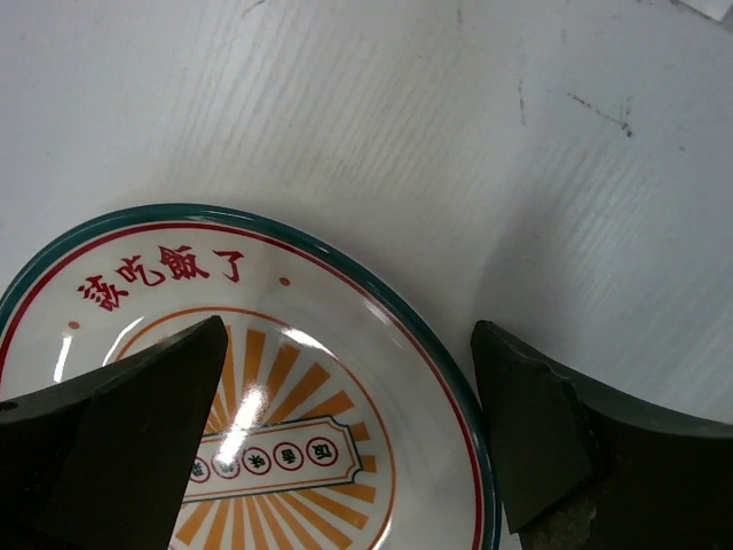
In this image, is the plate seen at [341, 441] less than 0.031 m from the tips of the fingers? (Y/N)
N
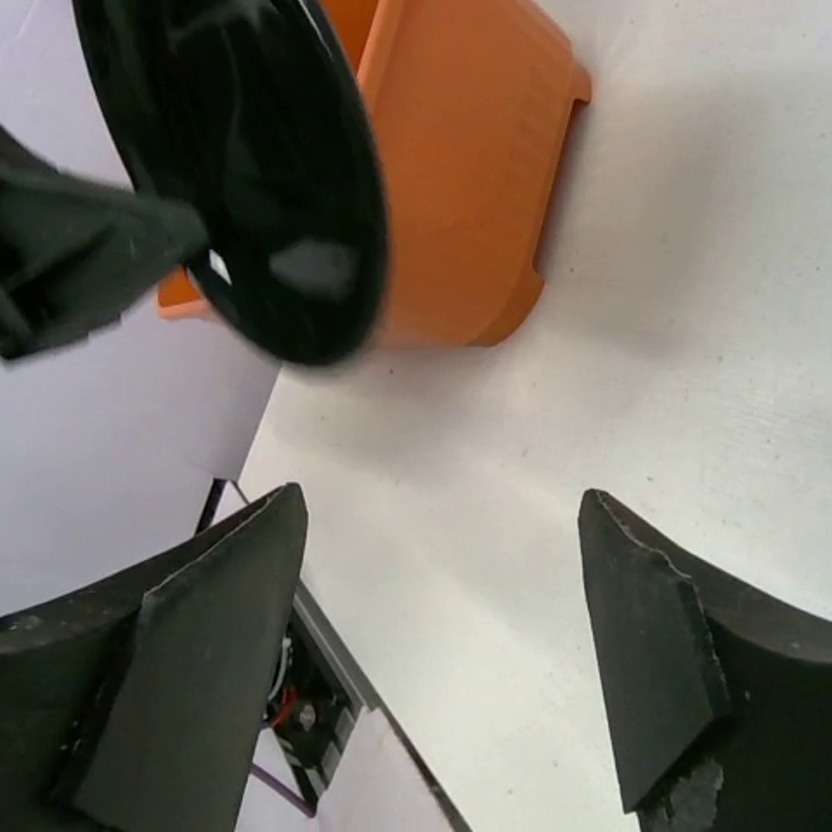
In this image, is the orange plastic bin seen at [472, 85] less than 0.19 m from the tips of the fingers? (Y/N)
N
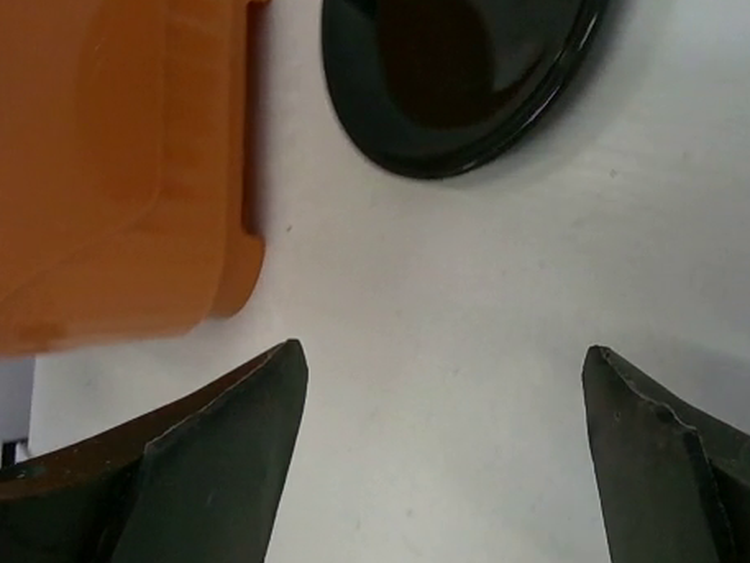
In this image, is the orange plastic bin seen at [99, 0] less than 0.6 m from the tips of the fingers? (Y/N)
Y
